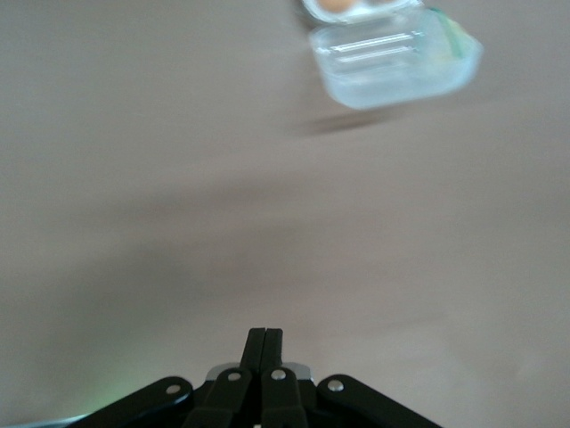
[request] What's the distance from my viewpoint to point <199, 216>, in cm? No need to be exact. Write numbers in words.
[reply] thirty-eight centimetres
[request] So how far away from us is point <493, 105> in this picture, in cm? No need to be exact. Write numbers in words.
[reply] thirty-four centimetres
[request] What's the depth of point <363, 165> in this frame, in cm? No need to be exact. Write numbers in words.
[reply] thirty-six centimetres
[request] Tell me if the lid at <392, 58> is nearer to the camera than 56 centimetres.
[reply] yes
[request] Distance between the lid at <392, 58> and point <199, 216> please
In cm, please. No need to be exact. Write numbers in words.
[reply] twenty-five centimetres
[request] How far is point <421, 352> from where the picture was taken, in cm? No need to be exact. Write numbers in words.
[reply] forty-five centimetres
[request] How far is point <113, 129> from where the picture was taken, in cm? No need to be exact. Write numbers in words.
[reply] thirty-four centimetres
